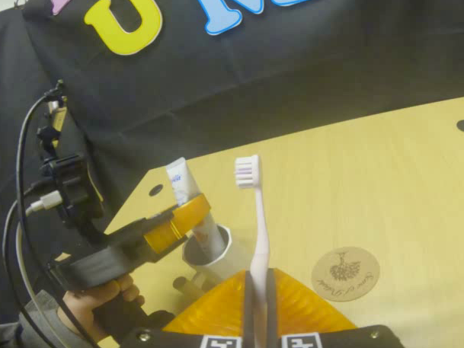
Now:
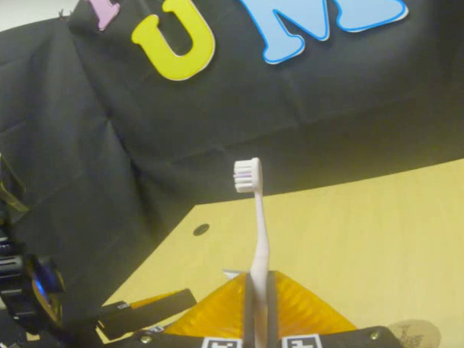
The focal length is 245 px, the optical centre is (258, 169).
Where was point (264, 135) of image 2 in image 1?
[206, 98]
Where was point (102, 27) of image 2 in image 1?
[56, 11]
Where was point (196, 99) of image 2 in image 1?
[143, 70]
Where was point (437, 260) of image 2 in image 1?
[361, 190]
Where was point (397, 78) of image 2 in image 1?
[323, 44]
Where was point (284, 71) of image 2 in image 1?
[223, 41]
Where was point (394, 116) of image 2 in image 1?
[321, 76]
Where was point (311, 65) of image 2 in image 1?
[247, 34]
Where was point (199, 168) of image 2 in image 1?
[149, 135]
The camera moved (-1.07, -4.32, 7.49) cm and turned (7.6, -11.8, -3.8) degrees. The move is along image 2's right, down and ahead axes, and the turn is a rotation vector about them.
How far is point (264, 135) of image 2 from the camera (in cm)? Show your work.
Same point in image 1: (206, 98)
Lens distortion: too large to triangulate
Depth ≈ 68.2 cm
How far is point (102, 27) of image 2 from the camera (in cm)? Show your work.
Same point in image 1: (56, 11)
Lens distortion: too large to triangulate
Depth ≈ 68.4 cm
